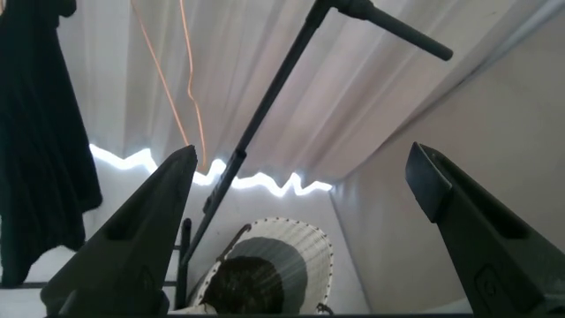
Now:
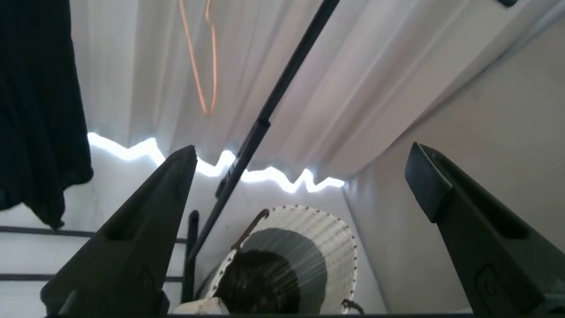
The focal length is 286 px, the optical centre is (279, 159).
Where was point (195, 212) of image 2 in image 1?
[188, 220]
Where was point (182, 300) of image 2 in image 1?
[175, 304]
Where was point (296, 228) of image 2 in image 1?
[279, 236]
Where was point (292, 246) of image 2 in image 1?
[277, 252]
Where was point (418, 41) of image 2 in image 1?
[395, 60]
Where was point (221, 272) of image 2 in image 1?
[206, 282]
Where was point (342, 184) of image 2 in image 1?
[330, 187]
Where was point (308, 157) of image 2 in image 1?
[295, 163]
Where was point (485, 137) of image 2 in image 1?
[460, 147]
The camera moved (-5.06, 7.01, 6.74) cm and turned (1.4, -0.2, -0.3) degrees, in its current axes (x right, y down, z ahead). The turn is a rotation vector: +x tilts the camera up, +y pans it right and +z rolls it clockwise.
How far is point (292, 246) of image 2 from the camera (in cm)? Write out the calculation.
In image 1: (277, 252)
Lens distortion: small
Corrected for the turn = (277, 252) rotated by (-1.4, 0.2, 0.3) degrees = (277, 260)
Disparity in x = 277 − 292 = -15 px
Pixels from centre = 277 − 279 = -2 px
Depth = (focal length × move right − pixels from centre × move ahead) / disparity = (286 × (-5.06) − (-2) × 6.74) / (-15) = (-1447.16 − (-13.48)) / (-15) = -1433.68 / (-15) = 95.6 cm
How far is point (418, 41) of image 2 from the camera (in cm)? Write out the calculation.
In image 1: (395, 60)
Lens distortion: small
Corrected for the turn = (395, 60) rotated by (-1.4, 0.2, 0.3) degrees = (396, 68)
Disparity in y = 68 − 41 = 27 px
Pixels from centre = 68 − 159 = -91 px
Depth = (focal length × move down − pixels from centre × move ahead) / disparity = (286 × 7.01 − (-91) × 6.74) / 27 = (2004.86 − (-613.34)) / 27 = 2618.2 / 27 = 97.0 cm
